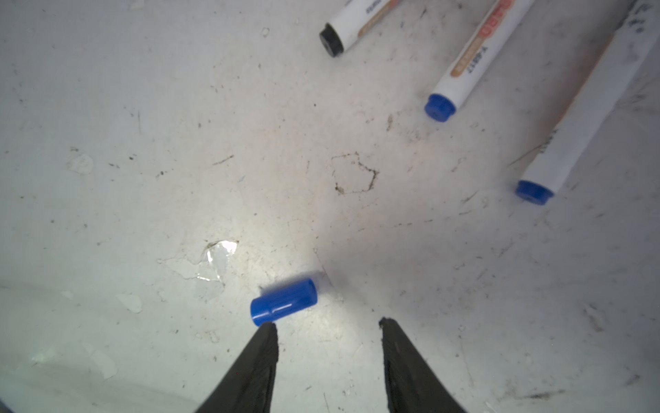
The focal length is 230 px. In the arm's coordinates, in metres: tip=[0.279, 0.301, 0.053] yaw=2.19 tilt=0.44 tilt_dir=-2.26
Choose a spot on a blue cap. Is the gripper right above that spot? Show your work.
Blue cap: at (280, 303)
Going straight down, the gripper lands at: (330, 294)
Offset right in the picture ≈ -0.026 m
Offset up in the picture ≈ -0.001 m
Picture right, in the arm's axes = (cos(yaw), sin(yaw)) = (cos(2.19), sin(2.19)) = (-0.580, 0.814)
Picture up, in the arm's axes = (-sin(yaw), cos(yaw)) = (-0.814, -0.580)
Move = offset right · picture right + offset up · picture up = -0.026 · (-0.580, 0.814) + (-0.001) · (-0.814, -0.580) = (0.016, -0.021) m
New position = tip + move = (0.279, 0.301) + (0.016, -0.021) = (0.295, 0.280) m
Length of the move = √(0.016² + (-0.021)²) = 0.026 m
Lined up (within 0.02 m)? 0.026 ≥ 0.02, so no
